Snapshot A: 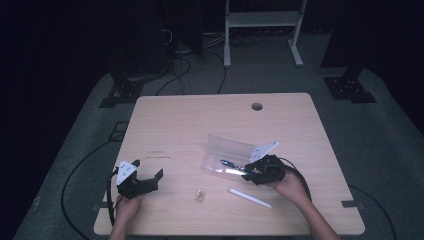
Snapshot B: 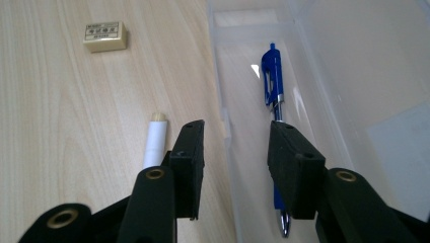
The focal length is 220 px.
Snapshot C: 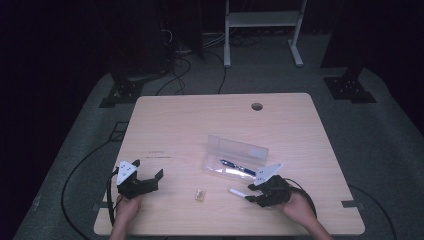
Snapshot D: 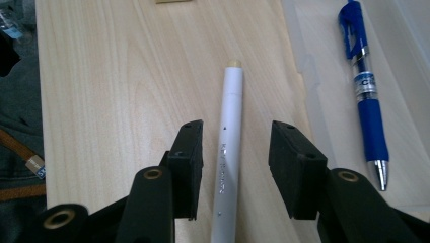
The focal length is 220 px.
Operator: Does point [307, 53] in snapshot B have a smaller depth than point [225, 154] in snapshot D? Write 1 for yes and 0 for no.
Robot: 0
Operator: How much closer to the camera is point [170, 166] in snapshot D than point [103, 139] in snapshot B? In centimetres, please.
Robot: 9.1 centimeters.
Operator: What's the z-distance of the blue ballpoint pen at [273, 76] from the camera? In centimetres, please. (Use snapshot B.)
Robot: 17.3 centimeters.
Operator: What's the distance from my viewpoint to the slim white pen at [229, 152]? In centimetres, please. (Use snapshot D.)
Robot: 12.7 centimeters.
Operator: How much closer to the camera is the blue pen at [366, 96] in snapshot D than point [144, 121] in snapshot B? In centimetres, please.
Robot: 3.1 centimeters.
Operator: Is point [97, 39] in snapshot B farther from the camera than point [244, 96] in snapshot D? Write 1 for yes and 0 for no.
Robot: 1
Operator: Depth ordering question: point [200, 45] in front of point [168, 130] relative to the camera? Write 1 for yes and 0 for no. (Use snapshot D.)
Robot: 0
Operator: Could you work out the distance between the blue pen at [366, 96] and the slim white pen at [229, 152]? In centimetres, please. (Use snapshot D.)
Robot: 9.4 centimeters.
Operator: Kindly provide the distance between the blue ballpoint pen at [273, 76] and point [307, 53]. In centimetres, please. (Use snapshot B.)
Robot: 4.3 centimeters.
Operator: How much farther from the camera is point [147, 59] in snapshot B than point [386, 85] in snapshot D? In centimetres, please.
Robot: 3.8 centimeters.
